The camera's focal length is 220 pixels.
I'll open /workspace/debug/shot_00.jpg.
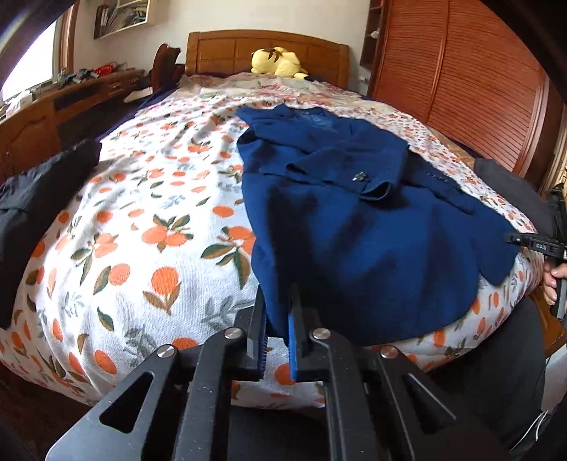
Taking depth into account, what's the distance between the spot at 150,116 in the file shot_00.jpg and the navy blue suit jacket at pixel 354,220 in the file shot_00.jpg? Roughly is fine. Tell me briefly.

Around 65 cm.

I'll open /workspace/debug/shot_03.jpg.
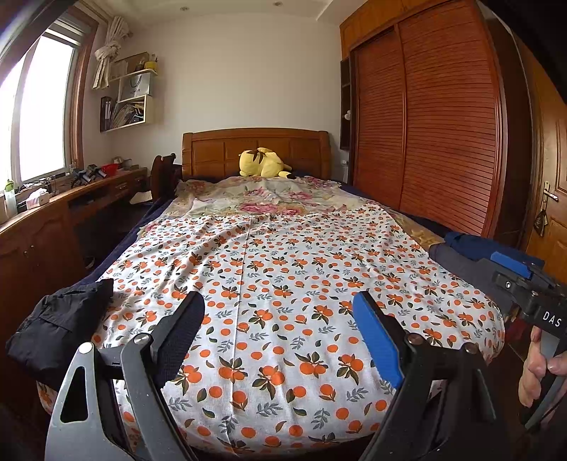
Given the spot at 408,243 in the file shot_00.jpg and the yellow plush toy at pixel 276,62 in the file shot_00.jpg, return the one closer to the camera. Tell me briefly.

Closer: the spot at 408,243 in the file shot_00.jpg

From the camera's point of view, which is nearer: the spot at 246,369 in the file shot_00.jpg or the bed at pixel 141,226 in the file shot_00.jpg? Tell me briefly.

Closer: the spot at 246,369 in the file shot_00.jpg

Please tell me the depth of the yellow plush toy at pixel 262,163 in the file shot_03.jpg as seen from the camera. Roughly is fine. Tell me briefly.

The depth is 172 cm.

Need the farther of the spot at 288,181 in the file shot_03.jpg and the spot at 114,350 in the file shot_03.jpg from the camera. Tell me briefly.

The spot at 288,181 in the file shot_03.jpg lies farther out.

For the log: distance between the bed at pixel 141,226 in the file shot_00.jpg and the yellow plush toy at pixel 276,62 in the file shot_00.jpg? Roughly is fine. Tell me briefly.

Looks like 166 cm.

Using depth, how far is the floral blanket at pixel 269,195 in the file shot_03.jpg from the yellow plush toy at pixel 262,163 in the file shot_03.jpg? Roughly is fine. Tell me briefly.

My estimate is 47 cm.

